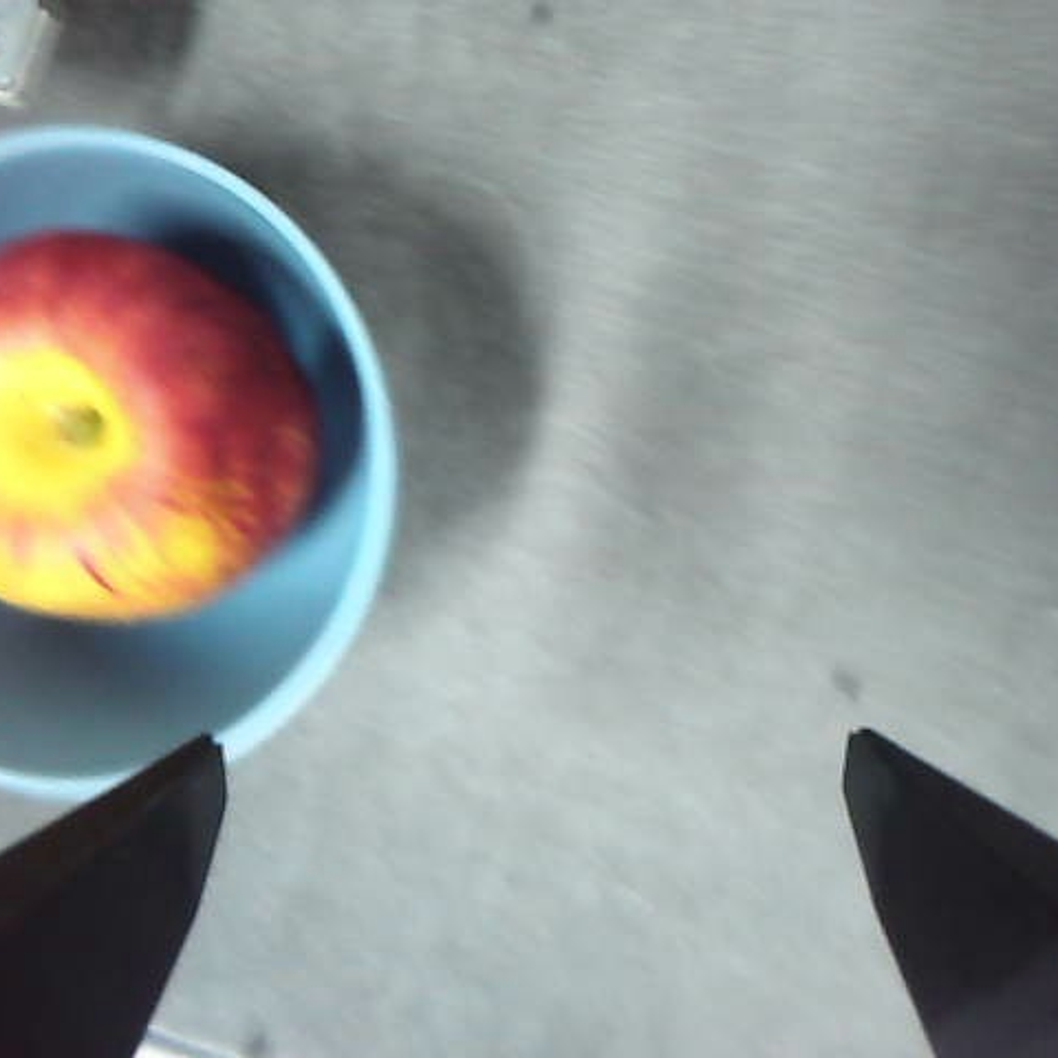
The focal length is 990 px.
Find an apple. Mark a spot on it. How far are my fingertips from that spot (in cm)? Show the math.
Where the fingertips would meet: at (543, 764), depth ~ 12.3 cm
Apple: at (109, 441), depth ~ 17.5 cm
Forward = object depth - fingertip depth = 17.5 - 12.3 = 5.2 cm
Right of the fingertips ~ -7.6 cm
Down from the fingertips ~ -4.4 cm
Total distance = sqrt(forward**2 + right**2 + down**2) = sqrt(5.2**2 + (-7.6)**2 + (-4.4)**2) = 10.2 cm
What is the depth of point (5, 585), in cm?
17.9
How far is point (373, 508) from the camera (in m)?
0.179
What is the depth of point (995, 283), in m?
0.221
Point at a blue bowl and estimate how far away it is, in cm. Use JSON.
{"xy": [29, 704], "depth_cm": 20.4}
